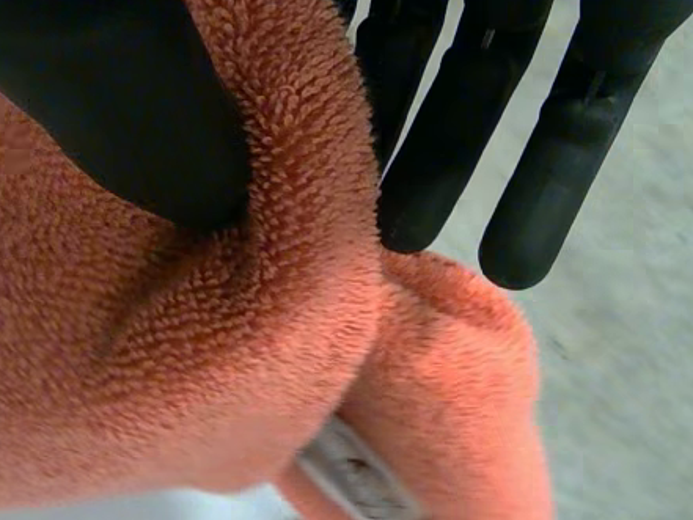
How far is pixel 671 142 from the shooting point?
0.605 m

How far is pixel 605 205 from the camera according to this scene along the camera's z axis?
0.638 m

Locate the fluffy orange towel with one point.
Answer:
[66,338]

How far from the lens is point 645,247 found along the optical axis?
0.624 meters

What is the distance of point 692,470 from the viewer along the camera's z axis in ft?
2.028

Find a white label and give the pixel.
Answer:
(363, 489)

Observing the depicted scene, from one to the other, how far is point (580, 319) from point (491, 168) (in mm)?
188

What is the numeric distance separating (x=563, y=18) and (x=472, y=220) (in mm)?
228

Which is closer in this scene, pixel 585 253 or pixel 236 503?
pixel 236 503

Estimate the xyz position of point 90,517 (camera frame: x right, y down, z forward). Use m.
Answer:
(-0.120, 0.120, 0.282)

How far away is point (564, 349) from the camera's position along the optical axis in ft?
2.193

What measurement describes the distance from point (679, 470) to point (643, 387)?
8.9cm

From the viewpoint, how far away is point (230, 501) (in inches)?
13.88

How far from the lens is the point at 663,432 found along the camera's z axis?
628 mm

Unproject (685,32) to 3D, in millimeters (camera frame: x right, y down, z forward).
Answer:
(319, -214, 591)

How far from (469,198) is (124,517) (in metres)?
0.517

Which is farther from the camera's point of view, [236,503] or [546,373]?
[546,373]

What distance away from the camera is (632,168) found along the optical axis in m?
0.623
